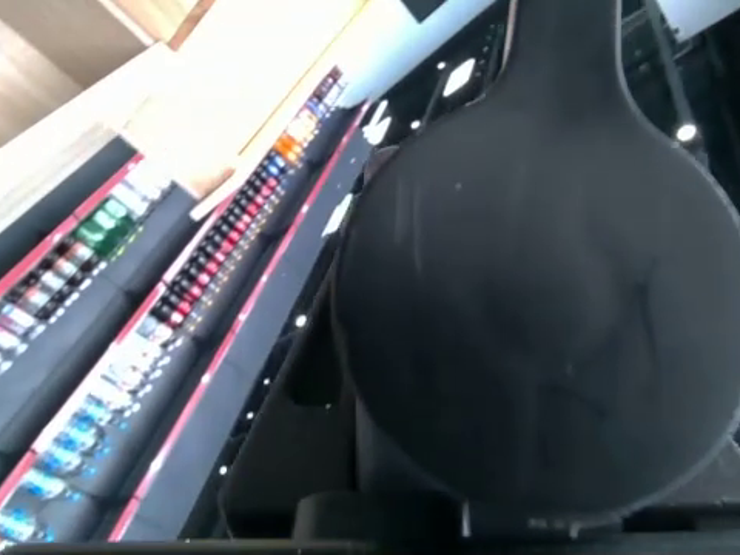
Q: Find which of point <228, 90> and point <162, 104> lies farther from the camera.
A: Point <228, 90> is the farther one.
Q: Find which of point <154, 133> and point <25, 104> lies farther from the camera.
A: Point <154, 133> is the farther one.
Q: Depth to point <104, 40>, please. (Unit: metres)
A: Around 0.695 m.
